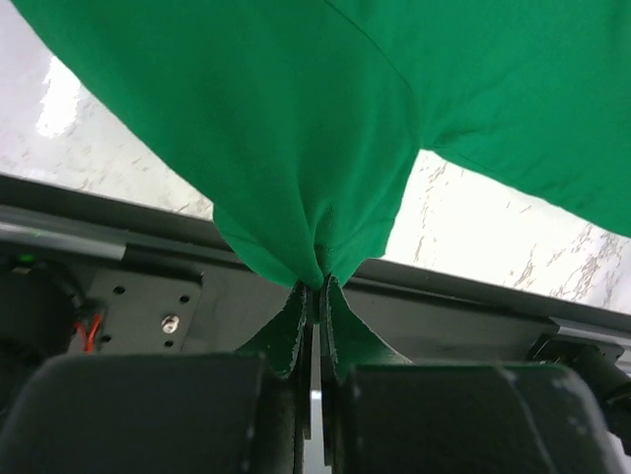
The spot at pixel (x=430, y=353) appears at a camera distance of 0.400 m.
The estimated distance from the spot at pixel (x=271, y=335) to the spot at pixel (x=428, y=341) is 0.332 m.
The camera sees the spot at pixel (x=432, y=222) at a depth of 0.314 m.
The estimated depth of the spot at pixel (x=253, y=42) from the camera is 0.186 m.
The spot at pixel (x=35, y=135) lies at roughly 0.193 m from the camera.
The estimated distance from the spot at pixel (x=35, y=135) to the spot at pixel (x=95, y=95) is 0.036 m.
